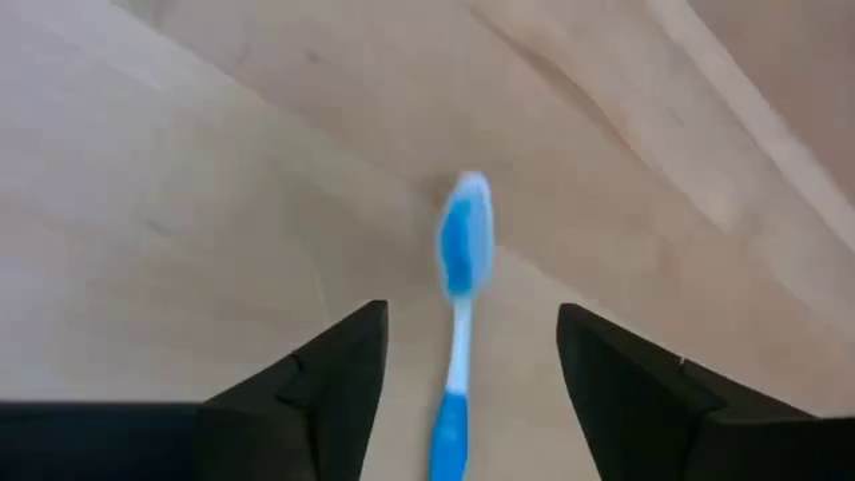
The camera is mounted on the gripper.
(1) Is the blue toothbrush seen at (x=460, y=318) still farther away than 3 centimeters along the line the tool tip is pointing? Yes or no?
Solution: No.
